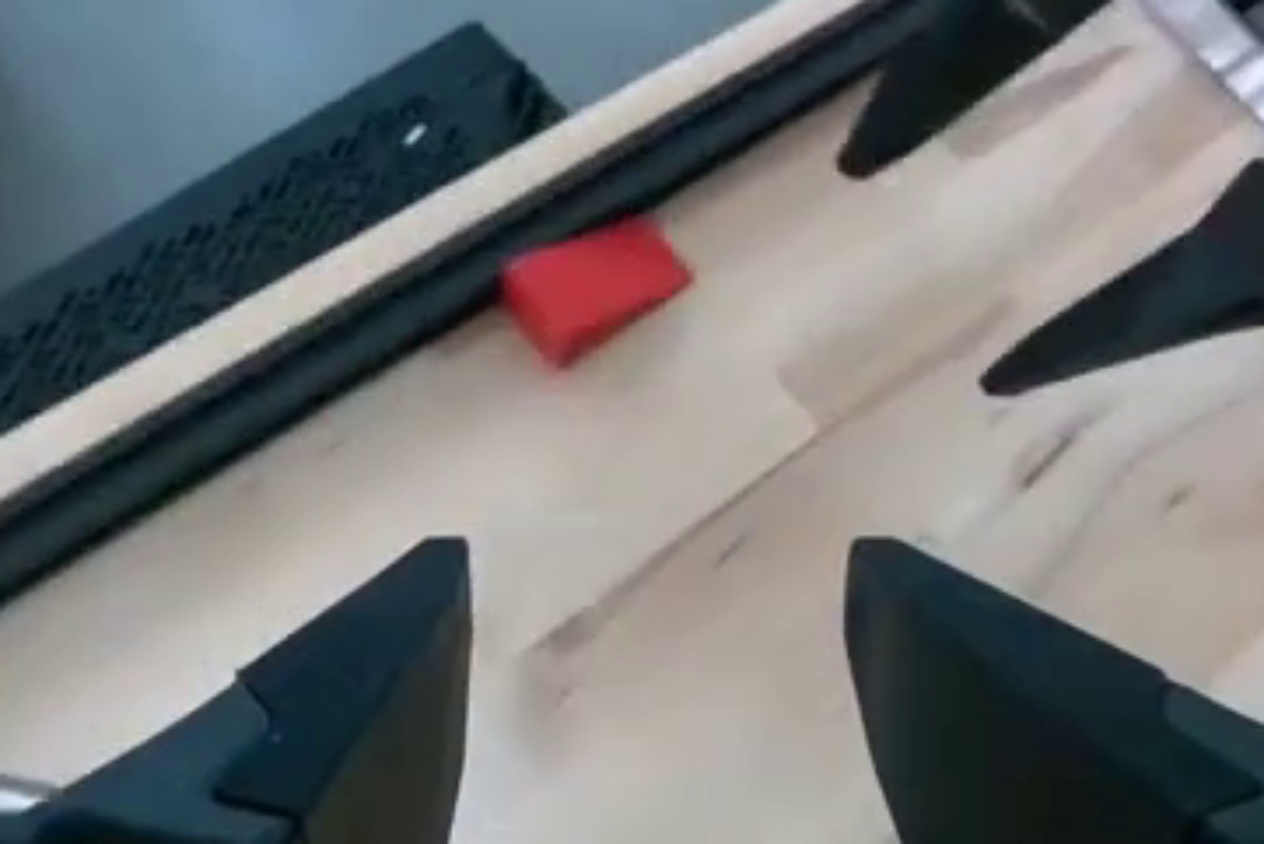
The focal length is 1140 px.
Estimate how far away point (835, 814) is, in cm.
31.3
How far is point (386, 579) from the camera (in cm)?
9.7
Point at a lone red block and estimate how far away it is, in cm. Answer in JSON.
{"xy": [593, 292], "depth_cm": 35.3}
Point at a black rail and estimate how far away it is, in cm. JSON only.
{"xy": [162, 481], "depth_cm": 32.0}
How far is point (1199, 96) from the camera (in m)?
0.439
